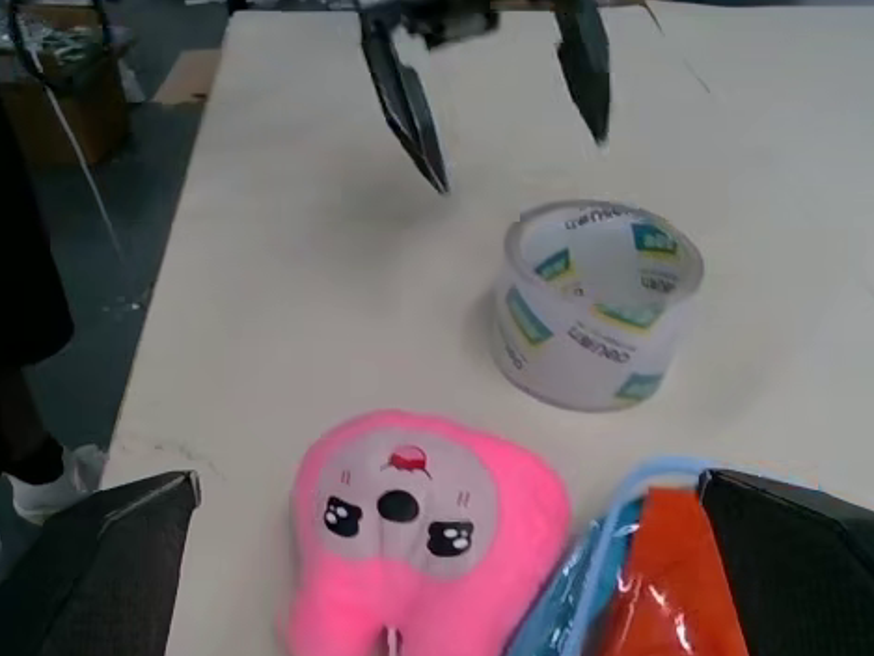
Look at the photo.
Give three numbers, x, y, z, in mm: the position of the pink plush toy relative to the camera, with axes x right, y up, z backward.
(13, -31, -231)

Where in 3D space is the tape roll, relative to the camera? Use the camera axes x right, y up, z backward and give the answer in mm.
(110, 79, -339)

